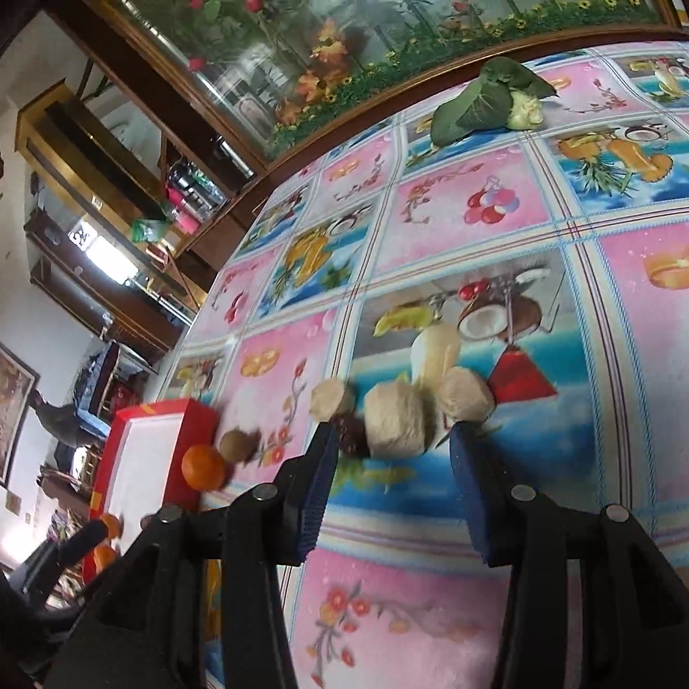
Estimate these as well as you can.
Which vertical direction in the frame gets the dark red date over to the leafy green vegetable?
up
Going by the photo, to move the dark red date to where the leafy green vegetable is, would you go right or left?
right
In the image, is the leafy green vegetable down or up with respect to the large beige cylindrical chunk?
up
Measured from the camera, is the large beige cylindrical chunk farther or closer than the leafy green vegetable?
closer
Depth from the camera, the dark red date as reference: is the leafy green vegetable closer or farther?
farther
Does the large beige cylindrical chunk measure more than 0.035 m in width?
no
